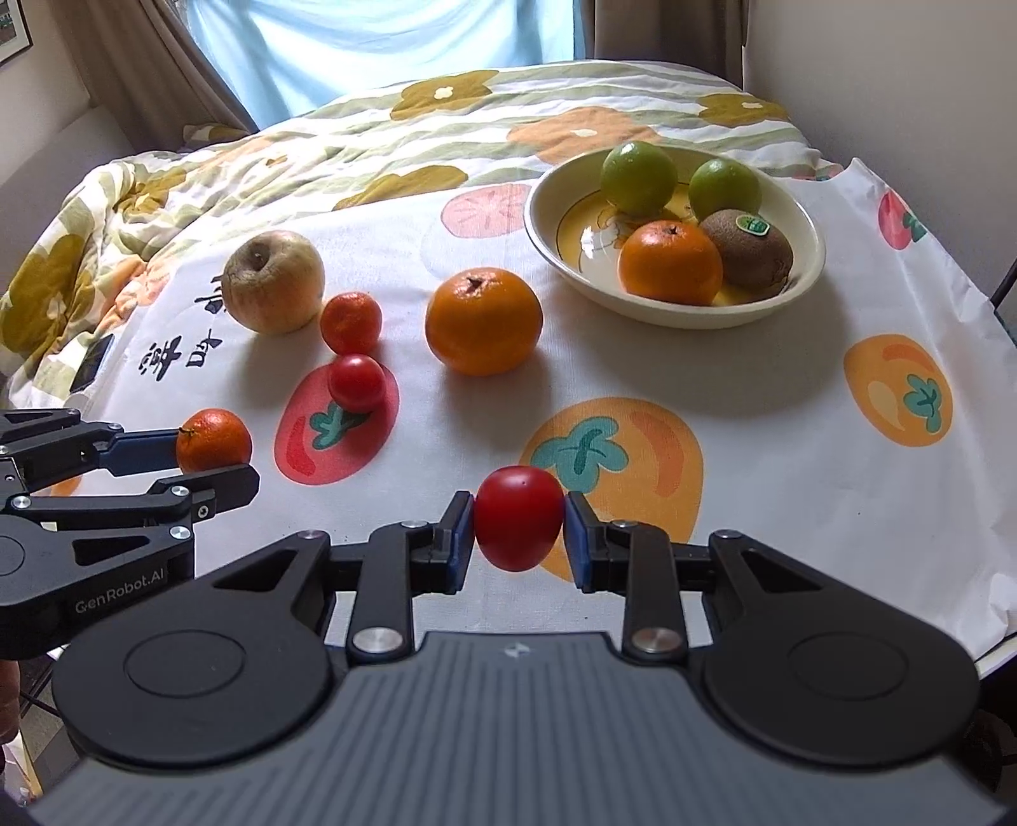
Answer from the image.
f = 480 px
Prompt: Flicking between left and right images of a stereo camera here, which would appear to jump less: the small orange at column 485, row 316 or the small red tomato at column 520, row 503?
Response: the small orange

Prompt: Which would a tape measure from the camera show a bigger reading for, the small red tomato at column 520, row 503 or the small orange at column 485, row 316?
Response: the small orange

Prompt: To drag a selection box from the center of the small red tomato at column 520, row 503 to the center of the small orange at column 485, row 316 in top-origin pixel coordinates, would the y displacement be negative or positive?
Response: negative

